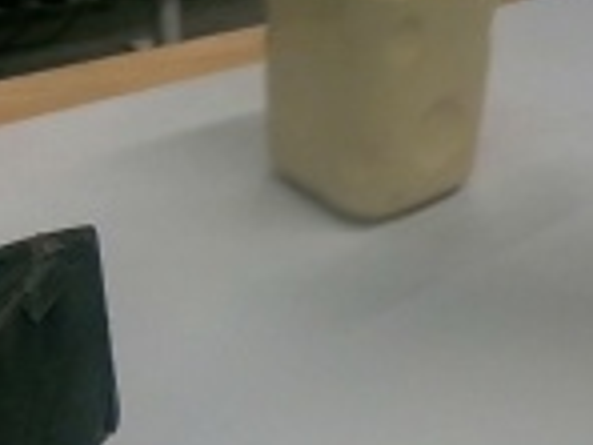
How far is the surface at (154, 62) from me, looking through this camera in m? Digits only.
=> 0.599
How far is the surface at (22, 286) from me, looking through this camera in m? Digits only.
=> 0.082
How far is the surface at (486, 22) from me, looking through this camera in m? Digits only.
=> 0.371
How far is the surface at (454, 58) from me, looking through this camera in m? Digits only.
=> 0.368
